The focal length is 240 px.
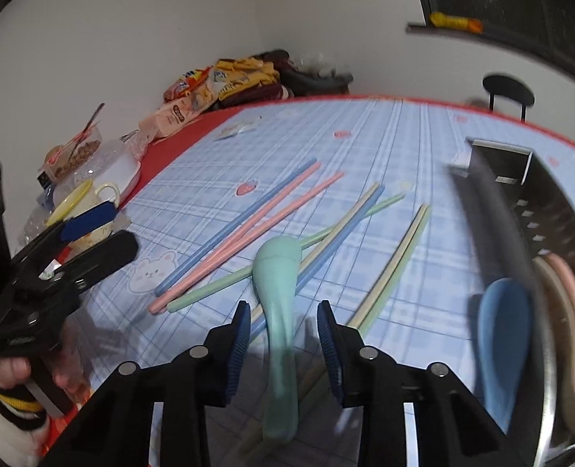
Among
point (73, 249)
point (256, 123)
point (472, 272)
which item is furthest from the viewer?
point (256, 123)

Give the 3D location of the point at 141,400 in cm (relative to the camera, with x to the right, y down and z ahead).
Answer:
(-4.6, 5.2, 5.3)

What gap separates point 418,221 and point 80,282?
22.7cm

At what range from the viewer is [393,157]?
0.830ft

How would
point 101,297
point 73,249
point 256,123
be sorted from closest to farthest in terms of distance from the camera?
1. point 101,297
2. point 73,249
3. point 256,123

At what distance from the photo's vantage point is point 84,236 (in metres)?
0.25

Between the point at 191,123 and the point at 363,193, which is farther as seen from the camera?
the point at 191,123

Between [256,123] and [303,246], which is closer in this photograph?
[303,246]

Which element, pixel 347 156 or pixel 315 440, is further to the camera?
pixel 347 156

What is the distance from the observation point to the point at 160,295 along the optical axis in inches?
7.44

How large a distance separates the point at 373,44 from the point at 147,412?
128.6 centimetres

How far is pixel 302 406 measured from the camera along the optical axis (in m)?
0.11

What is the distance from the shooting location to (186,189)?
31.7cm

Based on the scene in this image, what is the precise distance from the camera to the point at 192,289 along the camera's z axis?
0.611 feet

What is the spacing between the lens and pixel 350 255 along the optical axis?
0.569ft

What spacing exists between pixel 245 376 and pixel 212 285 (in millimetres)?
76

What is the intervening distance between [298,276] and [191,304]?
0.290ft

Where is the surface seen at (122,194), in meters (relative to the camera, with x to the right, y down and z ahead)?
(-0.281, -0.070, 0.343)

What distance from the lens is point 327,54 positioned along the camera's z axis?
80.8cm

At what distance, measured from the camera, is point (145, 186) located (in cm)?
38.5

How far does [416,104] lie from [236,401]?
1.672 ft

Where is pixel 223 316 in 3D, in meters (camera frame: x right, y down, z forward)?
(-0.045, 0.059, 0.162)

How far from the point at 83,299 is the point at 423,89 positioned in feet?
4.40
